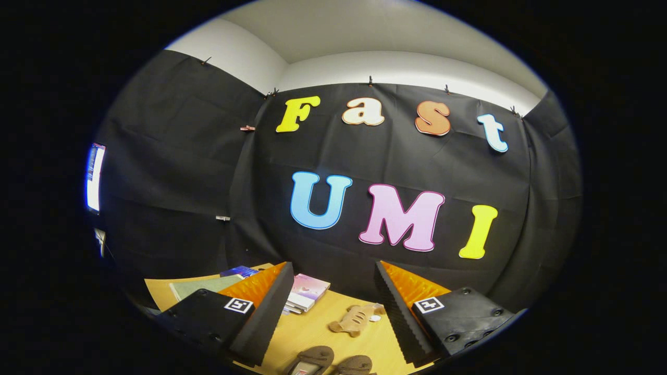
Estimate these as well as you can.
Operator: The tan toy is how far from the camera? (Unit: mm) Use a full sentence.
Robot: The depth of the tan toy is 414 mm.
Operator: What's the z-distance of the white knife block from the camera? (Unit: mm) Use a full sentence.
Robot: This image doesn't seem to have a white knife block in it.
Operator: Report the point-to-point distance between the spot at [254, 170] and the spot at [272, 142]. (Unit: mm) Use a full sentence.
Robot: distance from the spot at [254, 170] to the spot at [272, 142] is roughly 253 mm
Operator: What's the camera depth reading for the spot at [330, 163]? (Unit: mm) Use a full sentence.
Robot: The camera sees the spot at [330, 163] at a depth of 867 mm.
